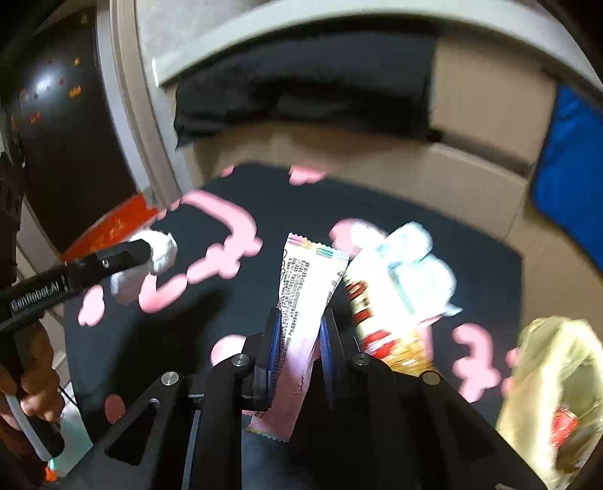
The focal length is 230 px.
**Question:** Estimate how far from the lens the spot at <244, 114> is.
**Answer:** Around 15.4 in.

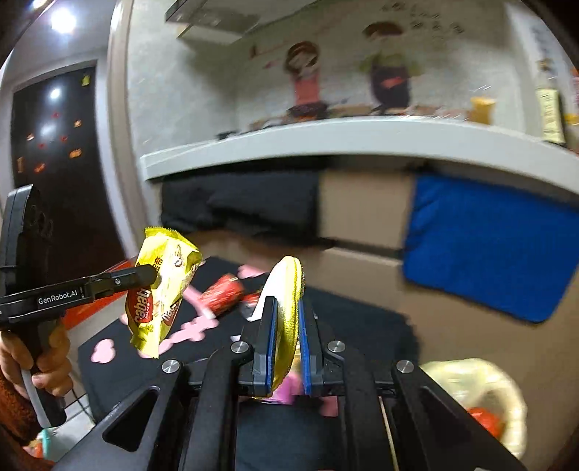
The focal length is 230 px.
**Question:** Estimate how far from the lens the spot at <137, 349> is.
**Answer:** Around 14.2 in.

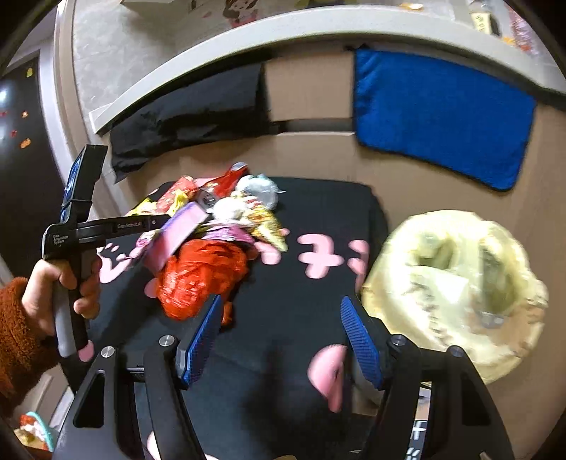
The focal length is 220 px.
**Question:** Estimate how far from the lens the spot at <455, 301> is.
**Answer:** Around 5.8 in.

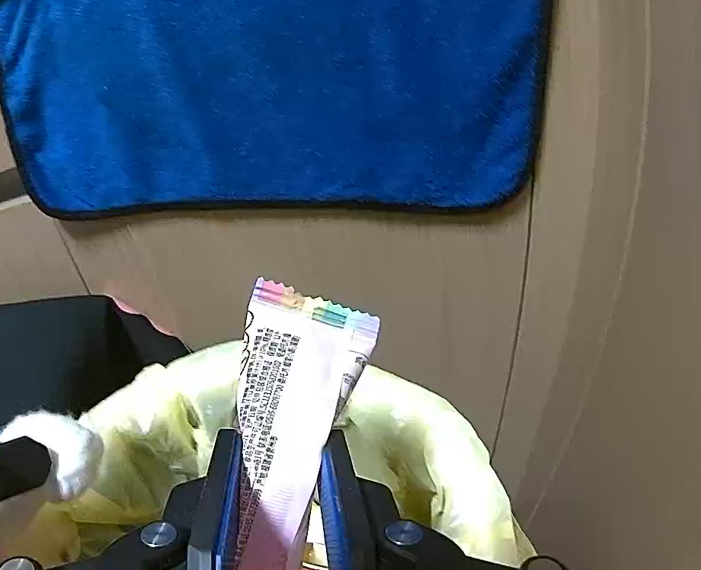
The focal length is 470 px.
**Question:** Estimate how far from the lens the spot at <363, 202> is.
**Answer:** Around 12.3 in.

